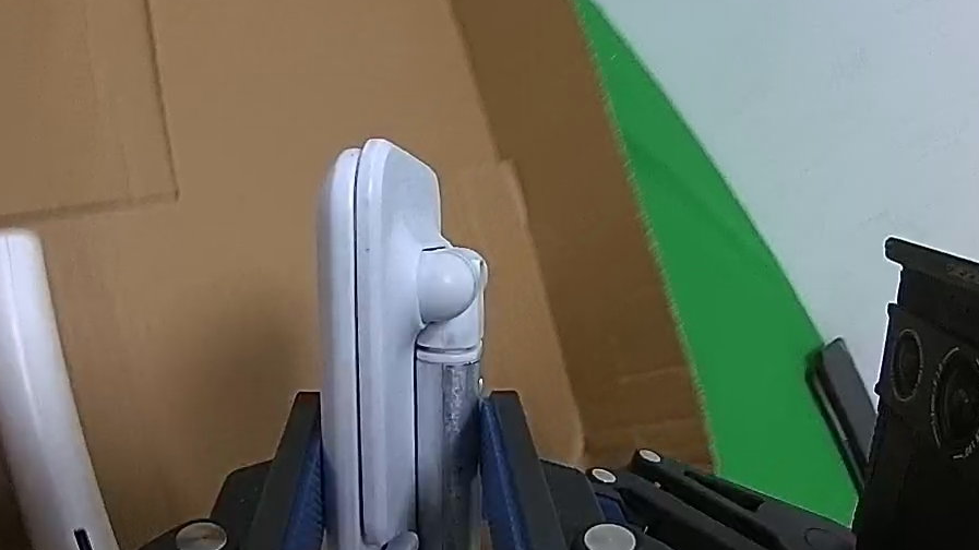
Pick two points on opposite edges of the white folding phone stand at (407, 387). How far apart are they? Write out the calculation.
True size ≈ 2.8 cm
Opposite edges: (322, 387), (479, 387)
Size in the image = 479 − 322 = 157 px
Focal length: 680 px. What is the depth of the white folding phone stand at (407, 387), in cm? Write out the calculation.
Distance from the camera = focal length × true size ÷ size in the image = 680 × 2.8 ÷ 157 = 12.1 cm
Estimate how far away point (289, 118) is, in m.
0.268
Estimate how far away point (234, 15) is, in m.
0.263
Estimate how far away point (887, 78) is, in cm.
50.2
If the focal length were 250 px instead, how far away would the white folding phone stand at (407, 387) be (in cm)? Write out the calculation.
Distance from the camera = focal length × true size ÷ size in the image = 250 × 2.8 ÷ 157 = 4.5 cm
